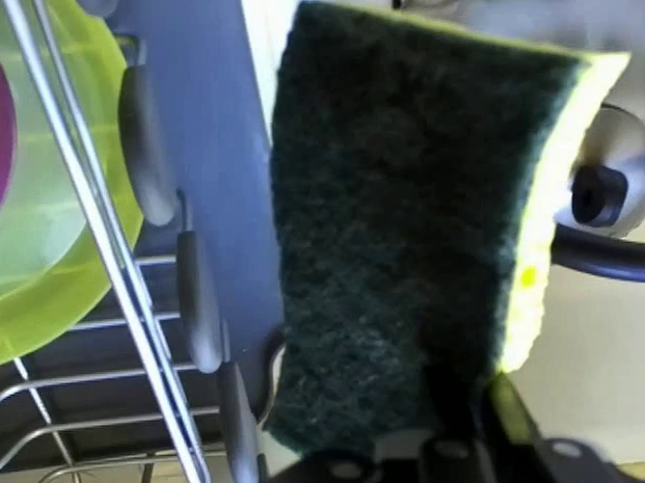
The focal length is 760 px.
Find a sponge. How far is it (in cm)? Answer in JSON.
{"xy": [430, 118], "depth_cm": 13.6}
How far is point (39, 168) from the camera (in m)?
0.288
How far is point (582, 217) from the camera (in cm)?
39.0
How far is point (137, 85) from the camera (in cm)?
23.1
